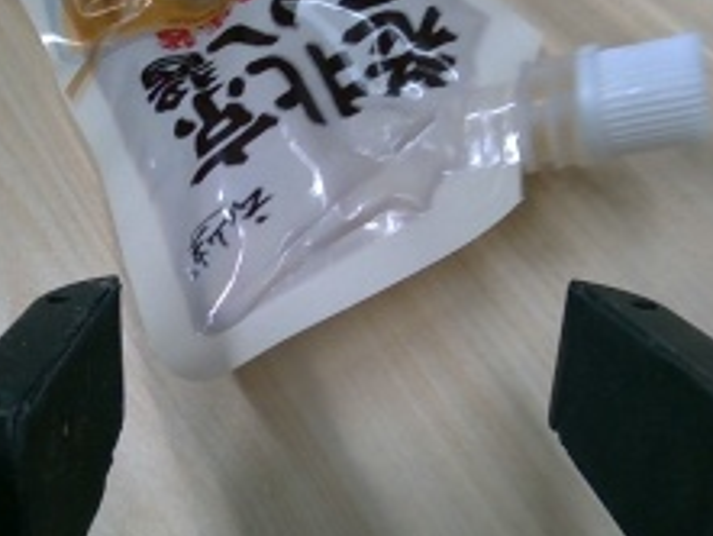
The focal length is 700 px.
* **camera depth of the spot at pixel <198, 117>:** 131 mm
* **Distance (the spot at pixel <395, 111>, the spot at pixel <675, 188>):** 54 mm
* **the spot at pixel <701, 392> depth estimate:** 71 mm
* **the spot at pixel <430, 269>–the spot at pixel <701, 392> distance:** 66 mm
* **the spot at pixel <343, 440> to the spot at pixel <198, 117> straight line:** 65 mm
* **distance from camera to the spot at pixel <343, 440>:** 122 mm
